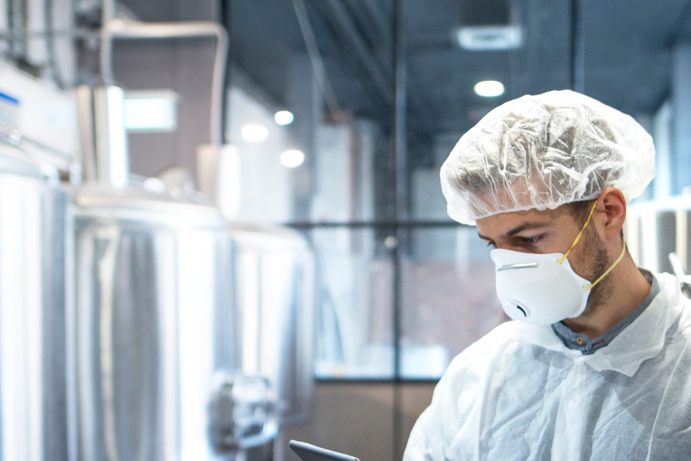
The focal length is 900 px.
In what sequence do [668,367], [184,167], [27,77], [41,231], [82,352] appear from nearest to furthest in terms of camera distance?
[668,367]
[41,231]
[82,352]
[27,77]
[184,167]

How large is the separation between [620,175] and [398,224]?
5.32m

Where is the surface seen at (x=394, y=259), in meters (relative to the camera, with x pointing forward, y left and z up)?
(6.52, -0.36, -0.22)

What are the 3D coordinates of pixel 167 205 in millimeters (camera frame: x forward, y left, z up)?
(3353, 636, 77)

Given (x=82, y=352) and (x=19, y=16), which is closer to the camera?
(x=82, y=352)

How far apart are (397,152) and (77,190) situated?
3.46m

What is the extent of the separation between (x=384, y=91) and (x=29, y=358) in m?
5.55

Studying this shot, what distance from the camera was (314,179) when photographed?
6.86m

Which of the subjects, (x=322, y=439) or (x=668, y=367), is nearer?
(x=668, y=367)

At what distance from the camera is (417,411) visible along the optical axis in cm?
607

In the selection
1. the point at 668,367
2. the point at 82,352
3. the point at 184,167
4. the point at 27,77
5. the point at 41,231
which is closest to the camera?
the point at 668,367

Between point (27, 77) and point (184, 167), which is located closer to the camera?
point (27, 77)

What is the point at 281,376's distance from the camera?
4.82 metres

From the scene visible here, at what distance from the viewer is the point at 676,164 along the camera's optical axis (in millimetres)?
6287

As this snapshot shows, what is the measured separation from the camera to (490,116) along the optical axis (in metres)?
1.19

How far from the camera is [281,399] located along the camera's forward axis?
4.82m

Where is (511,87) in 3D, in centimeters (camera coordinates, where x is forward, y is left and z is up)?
(684, -125, 105)

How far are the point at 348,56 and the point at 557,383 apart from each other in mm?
6189

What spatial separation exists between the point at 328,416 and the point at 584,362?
5279 millimetres

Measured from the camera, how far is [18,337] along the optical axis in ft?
6.61

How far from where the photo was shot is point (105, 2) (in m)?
3.57

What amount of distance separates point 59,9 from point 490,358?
493 centimetres

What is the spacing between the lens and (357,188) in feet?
22.4
